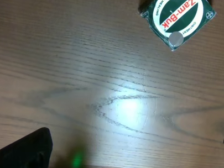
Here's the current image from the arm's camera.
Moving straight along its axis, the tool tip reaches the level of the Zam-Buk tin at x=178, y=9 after fourteen centimetres.
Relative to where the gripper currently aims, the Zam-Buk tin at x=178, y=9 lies five centimetres right and five centimetres up.
